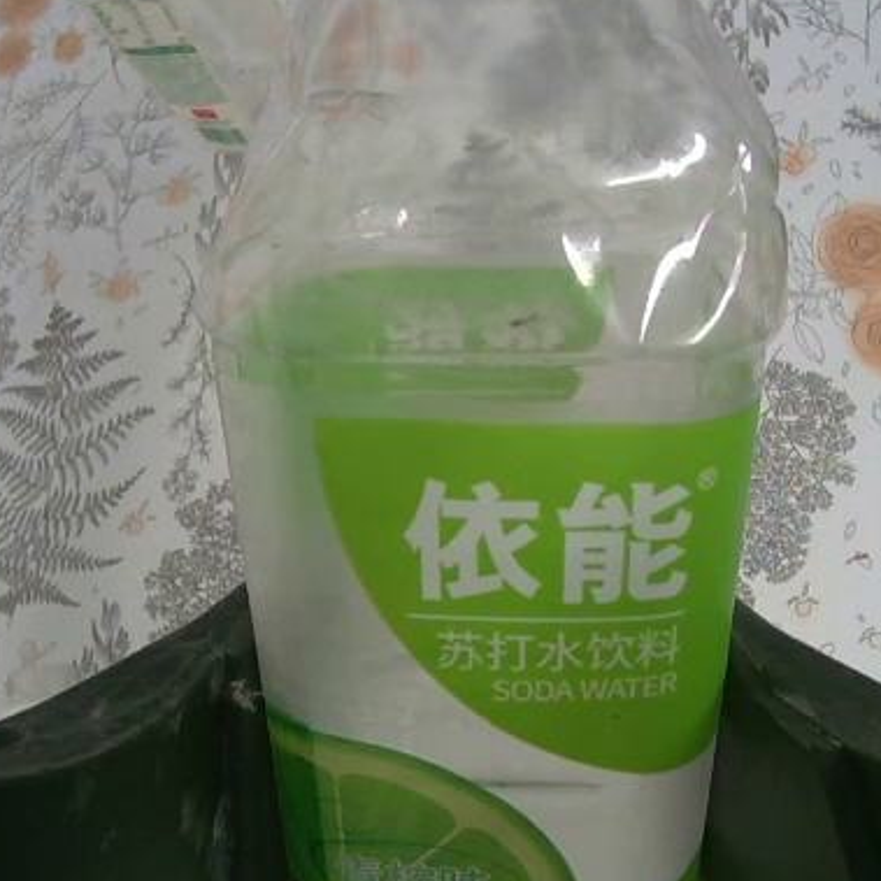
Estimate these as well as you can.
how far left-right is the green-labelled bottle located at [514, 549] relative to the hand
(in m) Should be 0.002 m to the right.
